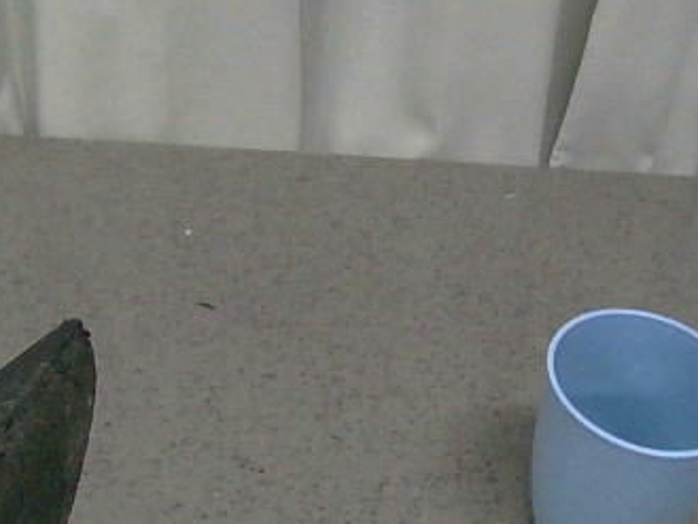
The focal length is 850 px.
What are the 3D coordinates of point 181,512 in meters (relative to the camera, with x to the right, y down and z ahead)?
(-0.077, 0.115, 0.401)

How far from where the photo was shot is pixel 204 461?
0.424m

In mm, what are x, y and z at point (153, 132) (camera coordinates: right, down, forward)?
(-152, -102, 659)

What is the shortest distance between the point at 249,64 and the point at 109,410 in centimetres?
28.2

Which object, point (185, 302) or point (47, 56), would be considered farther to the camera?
point (47, 56)

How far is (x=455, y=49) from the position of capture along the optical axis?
1.958 feet

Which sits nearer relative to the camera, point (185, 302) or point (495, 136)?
point (185, 302)

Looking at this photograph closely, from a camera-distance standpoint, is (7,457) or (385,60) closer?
(7,457)

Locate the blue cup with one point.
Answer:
[637, 442]

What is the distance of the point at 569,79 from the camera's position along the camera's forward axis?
2.034 ft

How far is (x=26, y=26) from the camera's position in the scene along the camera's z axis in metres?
0.616

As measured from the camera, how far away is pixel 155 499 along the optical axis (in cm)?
40.6

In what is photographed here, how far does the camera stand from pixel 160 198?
0.603 m

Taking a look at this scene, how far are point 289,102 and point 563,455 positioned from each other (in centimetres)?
37.5

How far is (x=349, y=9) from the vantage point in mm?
590

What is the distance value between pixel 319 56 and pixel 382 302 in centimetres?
20.1

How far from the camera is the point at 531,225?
0.600 metres

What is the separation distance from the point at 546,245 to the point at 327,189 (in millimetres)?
161
